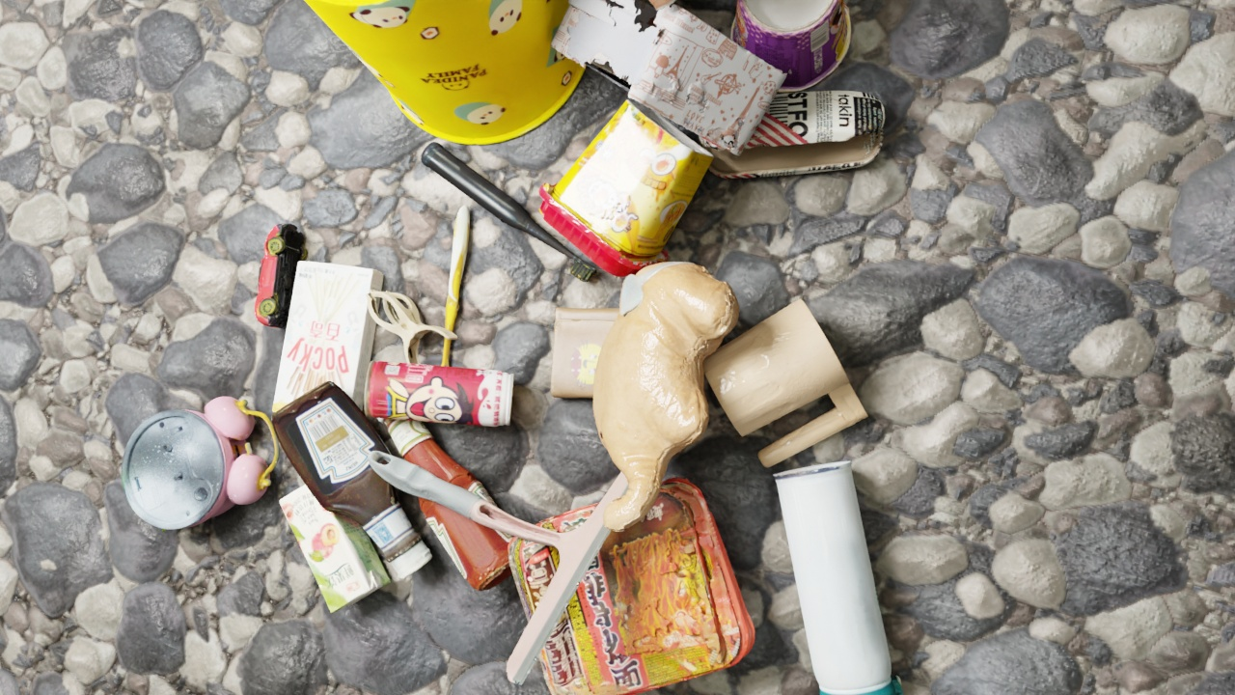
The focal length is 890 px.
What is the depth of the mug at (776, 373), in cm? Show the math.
Edge pixels: (749, 329), (815, 444)
Actual size ≈ 11.6 cm
Apparent size = √((815 - 749)² + (444 - 329)²) = 133 px
Distance from the camera = focal length · actual size / apparent size = 890 · 11.6 / 133 = 77.6 cm
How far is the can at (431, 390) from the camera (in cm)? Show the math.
Edge pixels: (367, 388), (513, 400)
Actual size ≈ 13.7 cm
Apparent size = √((513 - 367)² + (400 - 388)²) = 146 px
Distance from the camera = focal length · actual size / apparent size = 890 · 13.7 / 146 = 83.5 cm
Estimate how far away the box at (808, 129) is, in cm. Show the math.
Edge pixels: (713, 151), (882, 138)
Actual size ≈ 15.4 cm
Apparent size = √((882 - 713)² + (151 - 138)²) = 169 px
Distance from the camera = focal length · actual size / apparent size = 890 · 15.4 / 169 = 81.1 cm
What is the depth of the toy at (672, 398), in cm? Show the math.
Edge pixels: (689, 262), (612, 531)
Actual size ≈ 23.3 cm
Apparent size = √((689 - 612)² + (531 - 262)²) = 280 px
Distance from the camera = focal length · actual size / apparent size = 890 · 23.3 / 280 = 74.1 cm
